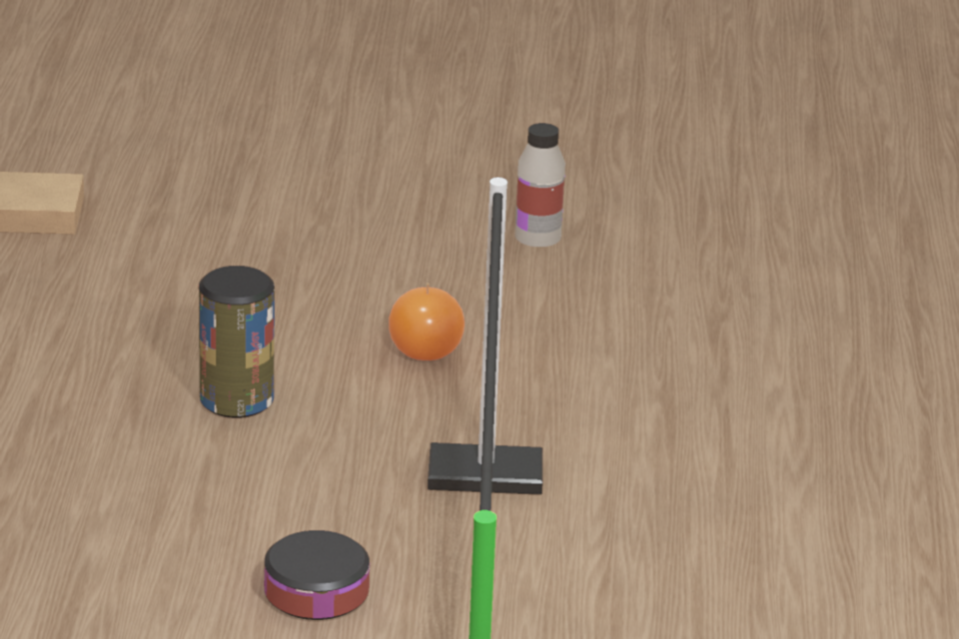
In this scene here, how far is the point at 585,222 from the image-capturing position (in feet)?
10.231

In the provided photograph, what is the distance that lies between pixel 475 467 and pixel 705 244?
1.637ft

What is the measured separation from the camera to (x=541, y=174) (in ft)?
9.943

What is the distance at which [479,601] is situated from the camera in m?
2.325

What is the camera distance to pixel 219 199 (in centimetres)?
313.2

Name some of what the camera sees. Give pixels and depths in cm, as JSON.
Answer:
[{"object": "bottle", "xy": [540, 188], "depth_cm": 303.8}]

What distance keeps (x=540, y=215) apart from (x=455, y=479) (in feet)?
1.482

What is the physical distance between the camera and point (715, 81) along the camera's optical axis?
3.412 metres

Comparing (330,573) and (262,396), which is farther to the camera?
(262,396)

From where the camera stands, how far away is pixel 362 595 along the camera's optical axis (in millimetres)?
2524

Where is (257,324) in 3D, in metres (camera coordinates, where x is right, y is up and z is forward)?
(-0.193, -0.005, 2.730)

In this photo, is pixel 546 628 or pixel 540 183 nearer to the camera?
pixel 546 628

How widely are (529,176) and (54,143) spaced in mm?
522

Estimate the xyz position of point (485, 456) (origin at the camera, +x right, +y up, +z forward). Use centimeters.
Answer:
(0.5, -10.5, 240.1)

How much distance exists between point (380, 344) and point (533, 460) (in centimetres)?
25.5

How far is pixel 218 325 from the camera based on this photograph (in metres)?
2.727

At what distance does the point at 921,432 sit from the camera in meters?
2.796

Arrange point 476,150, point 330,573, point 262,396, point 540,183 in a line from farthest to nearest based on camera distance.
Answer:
point 476,150, point 540,183, point 262,396, point 330,573
